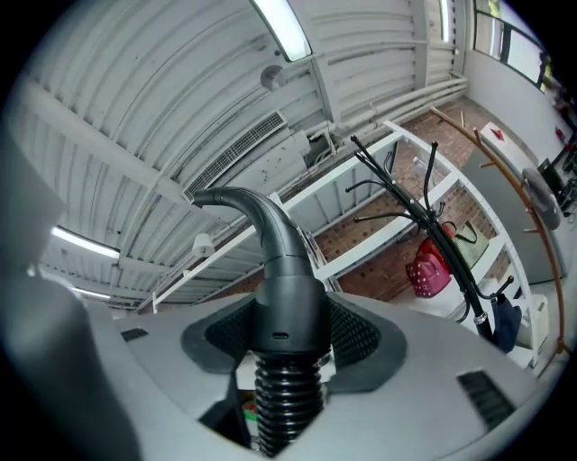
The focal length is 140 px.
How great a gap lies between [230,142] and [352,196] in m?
1.196

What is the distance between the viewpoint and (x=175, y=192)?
1245 millimetres

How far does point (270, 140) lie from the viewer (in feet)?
3.899

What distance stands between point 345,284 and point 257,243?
32.70 inches

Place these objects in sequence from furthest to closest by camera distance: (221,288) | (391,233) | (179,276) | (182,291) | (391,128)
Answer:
1. (179,276)
2. (221,288)
3. (182,291)
4. (391,128)
5. (391,233)

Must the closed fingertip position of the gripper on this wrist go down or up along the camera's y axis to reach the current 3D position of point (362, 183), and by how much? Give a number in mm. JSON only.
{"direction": "up", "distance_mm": 244}

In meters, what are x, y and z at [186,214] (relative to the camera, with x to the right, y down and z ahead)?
(-1.524, -0.180, 1.716)

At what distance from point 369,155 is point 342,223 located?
0.937 m

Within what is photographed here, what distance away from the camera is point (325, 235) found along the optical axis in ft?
4.346

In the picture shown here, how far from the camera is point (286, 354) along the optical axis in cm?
7.3

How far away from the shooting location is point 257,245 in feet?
3.537

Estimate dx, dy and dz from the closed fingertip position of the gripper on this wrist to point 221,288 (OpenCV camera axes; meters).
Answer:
(-0.876, 0.734, 1.448)

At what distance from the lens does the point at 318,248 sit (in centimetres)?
130.6

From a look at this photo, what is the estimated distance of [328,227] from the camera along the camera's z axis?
129.6 cm

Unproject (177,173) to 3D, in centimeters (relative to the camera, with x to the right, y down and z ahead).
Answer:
(-129.2, -61.4, 124.0)

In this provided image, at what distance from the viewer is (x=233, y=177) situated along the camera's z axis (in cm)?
134.5

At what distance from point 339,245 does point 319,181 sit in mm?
706

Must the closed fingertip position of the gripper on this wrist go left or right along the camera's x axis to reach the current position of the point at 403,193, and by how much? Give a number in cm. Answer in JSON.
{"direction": "right", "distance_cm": 39.9}

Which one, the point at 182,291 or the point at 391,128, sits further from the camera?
the point at 182,291

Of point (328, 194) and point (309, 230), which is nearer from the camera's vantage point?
point (328, 194)

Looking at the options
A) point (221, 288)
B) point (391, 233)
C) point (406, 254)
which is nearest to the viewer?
point (391, 233)

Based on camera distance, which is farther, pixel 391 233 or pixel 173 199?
pixel 173 199

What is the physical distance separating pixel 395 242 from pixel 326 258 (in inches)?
25.45

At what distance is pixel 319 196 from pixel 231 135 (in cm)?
115.8

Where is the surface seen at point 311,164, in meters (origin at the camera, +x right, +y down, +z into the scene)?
(0.252, -0.758, 1.557)

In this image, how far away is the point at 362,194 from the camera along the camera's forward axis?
43.96 inches

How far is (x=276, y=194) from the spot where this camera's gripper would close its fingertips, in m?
0.822
